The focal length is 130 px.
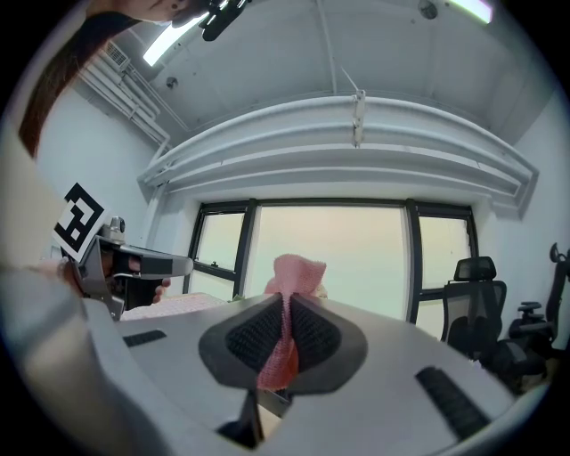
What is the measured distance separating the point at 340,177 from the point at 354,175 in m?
0.113

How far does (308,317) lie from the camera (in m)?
0.079

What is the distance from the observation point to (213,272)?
1.482m

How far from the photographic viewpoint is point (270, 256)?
55.70 inches

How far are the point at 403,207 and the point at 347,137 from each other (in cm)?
87.4

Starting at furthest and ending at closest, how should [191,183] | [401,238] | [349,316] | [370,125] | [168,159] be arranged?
1. [191,183]
2. [168,159]
3. [401,238]
4. [370,125]
5. [349,316]

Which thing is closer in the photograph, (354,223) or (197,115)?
(354,223)

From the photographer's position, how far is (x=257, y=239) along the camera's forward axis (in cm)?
151.5

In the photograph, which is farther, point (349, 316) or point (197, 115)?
point (197, 115)

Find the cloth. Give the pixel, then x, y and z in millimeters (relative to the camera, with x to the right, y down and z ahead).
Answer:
[298,274], at (10, 39, 110)

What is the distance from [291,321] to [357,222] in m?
1.316

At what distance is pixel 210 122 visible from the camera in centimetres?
191.9

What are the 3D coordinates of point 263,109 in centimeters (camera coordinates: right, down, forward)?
(-16.3, -82.3, 73.9)

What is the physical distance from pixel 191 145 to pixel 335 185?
137.9cm

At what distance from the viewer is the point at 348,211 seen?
4.167 feet

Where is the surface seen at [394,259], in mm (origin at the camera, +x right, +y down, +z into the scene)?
(983, 285, 1014)

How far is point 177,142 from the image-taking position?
1.955 m

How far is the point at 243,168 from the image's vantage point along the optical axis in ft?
4.525
